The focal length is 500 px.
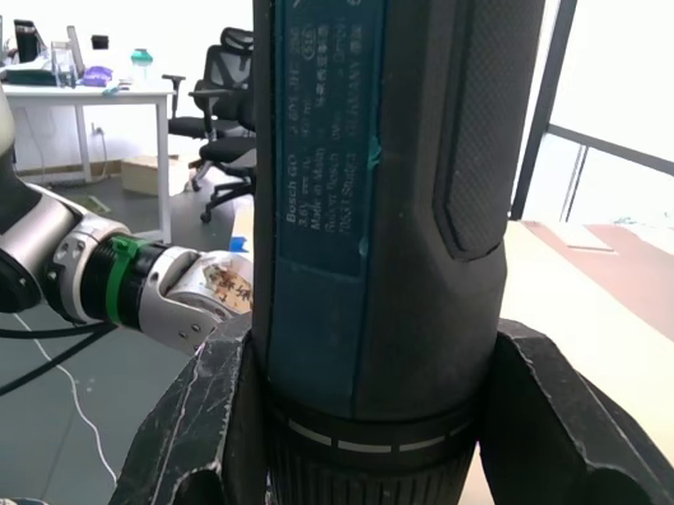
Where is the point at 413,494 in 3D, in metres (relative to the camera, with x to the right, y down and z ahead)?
(0.012, 0.038, 0.077)

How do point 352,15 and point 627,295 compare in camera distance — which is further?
point 627,295

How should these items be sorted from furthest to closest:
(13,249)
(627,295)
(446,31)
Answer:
(627,295) → (13,249) → (446,31)

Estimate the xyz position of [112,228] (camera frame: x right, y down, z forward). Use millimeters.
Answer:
(-136, -14, 303)

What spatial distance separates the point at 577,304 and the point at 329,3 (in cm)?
49.6

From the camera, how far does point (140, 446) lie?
0.06 meters

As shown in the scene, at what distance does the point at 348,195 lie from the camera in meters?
0.06

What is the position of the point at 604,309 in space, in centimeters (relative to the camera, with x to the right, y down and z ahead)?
(25.6, 5.4, 47.9)

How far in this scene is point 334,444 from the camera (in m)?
0.07

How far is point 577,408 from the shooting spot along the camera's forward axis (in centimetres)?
6.3

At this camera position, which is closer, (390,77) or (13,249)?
(390,77)

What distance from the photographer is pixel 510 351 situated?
0.08 metres

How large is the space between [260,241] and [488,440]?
4.9 cm

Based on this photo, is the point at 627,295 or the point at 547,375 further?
the point at 627,295

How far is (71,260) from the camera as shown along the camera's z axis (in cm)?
28.8

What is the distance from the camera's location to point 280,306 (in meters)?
0.07

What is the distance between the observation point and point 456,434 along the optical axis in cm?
7.6

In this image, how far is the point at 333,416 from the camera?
0.07 m

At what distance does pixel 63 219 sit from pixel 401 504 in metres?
0.29

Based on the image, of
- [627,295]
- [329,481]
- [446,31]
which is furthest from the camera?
[627,295]

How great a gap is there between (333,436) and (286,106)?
0.05 meters

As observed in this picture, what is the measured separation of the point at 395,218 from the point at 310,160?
0.50 inches

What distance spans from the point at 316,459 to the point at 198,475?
24mm
